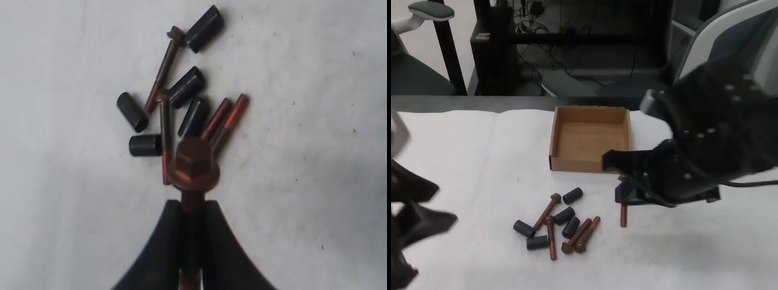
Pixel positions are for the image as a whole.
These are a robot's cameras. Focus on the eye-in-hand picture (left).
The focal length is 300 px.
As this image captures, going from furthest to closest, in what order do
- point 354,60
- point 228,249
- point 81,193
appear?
point 81,193 → point 354,60 → point 228,249

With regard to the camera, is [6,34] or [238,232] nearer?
[238,232]

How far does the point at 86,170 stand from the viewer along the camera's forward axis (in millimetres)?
311

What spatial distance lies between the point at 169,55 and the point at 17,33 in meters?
0.222

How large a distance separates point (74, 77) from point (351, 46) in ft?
0.851

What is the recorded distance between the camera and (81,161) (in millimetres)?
314

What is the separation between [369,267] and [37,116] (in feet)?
1.134

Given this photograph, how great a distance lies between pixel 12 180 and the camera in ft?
1.204

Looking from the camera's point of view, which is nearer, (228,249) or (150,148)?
(228,249)

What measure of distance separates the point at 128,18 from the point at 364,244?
0.264 m

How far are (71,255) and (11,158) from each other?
0.471ft

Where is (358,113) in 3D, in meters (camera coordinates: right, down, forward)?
(0.107, -0.012, 0.199)

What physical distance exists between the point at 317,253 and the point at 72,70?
0.283 metres

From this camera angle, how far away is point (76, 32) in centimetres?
31.1

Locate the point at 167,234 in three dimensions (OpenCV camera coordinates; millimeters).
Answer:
(-9, 32, 93)

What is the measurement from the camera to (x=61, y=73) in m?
0.324

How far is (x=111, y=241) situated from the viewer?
0.296 meters

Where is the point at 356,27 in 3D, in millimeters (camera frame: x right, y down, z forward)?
(104, -69, 198)

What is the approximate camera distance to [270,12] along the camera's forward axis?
0.732ft

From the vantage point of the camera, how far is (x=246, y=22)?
23.3cm

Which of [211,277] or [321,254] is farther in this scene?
[321,254]

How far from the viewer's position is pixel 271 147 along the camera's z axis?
0.225m

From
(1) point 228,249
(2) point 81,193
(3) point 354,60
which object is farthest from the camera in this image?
(2) point 81,193
